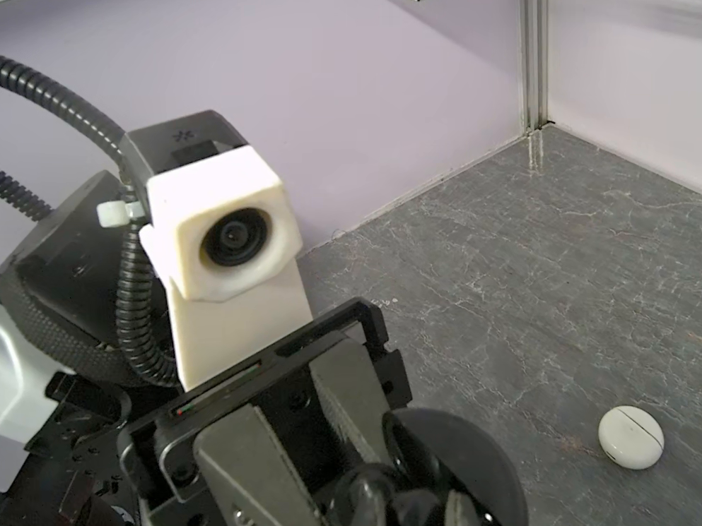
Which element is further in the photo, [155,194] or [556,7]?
[556,7]

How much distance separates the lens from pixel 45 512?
1.181 feet

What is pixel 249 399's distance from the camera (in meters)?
0.164

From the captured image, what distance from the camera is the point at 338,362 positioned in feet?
0.555

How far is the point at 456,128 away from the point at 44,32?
0.549 metres

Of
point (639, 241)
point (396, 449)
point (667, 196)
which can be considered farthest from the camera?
point (667, 196)

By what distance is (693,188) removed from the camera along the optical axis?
0.575 m

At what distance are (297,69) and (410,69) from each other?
17.3 cm

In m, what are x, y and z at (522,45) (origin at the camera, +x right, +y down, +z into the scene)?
(0.289, -0.341, 0.758)

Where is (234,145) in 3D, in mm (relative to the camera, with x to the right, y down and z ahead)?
(-33, -32, 142)

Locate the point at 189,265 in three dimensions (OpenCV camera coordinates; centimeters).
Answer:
(-4.0, 0.0, 12.8)

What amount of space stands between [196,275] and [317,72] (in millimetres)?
567

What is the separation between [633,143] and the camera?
25.90 inches

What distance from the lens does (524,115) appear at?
2.693 feet

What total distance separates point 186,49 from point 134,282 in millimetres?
475

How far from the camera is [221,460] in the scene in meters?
0.148

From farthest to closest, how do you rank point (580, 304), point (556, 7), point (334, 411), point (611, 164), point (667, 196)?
point (556, 7), point (611, 164), point (667, 196), point (580, 304), point (334, 411)

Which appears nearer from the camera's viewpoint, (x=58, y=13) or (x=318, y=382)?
(x=318, y=382)

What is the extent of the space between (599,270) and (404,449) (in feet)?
1.619

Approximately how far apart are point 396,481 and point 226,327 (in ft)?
0.261

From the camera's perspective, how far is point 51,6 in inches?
20.07

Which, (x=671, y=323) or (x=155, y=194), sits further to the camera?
(x=671, y=323)

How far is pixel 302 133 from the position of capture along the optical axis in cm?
67.1
